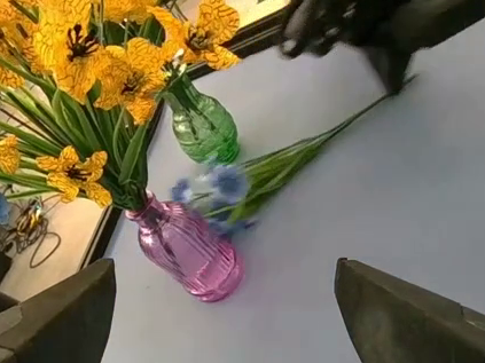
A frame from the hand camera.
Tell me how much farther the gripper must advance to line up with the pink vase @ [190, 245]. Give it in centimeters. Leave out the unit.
20
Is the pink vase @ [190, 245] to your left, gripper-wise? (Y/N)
Y
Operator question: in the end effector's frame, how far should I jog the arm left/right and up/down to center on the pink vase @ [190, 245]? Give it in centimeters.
left 1 / down 9
